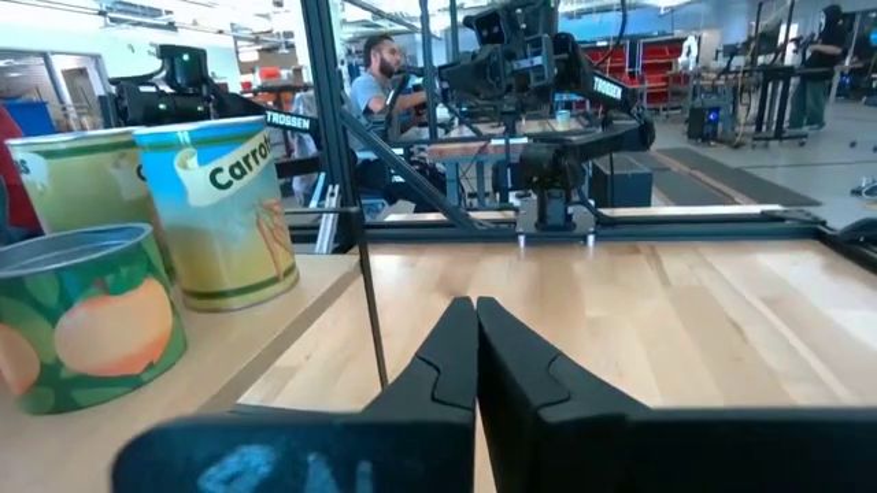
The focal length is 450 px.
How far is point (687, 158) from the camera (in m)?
4.937
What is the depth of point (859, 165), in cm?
407.0
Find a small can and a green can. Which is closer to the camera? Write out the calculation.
Small can: pixel (208, 158), depth ≈ 21.9 cm
Green can: pixel (92, 336), depth ≈ 16.6 cm
Compare the depths: 16.6 < 21.9
Closer: green can
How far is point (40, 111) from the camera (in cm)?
261.1
